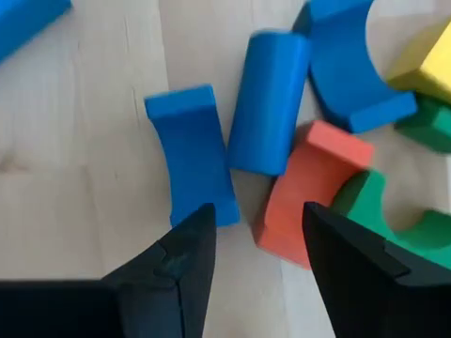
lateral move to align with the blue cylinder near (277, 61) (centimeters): 1.1 right
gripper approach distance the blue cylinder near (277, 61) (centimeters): 4.2
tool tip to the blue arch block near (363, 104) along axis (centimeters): 3.8
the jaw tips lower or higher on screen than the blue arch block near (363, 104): lower
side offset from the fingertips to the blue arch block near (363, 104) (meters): 0.049 right
